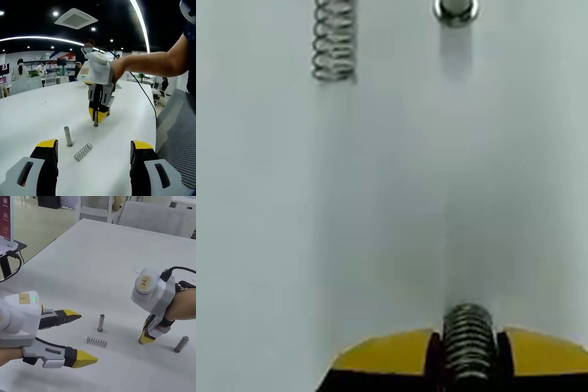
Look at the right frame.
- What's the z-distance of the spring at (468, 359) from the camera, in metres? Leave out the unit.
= 0.107
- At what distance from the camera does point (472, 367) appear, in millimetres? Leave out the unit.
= 102
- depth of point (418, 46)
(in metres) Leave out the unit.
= 0.146
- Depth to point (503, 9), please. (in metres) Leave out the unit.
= 0.142
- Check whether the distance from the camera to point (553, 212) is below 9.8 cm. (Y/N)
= N
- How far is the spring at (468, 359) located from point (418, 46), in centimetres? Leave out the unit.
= 10.7
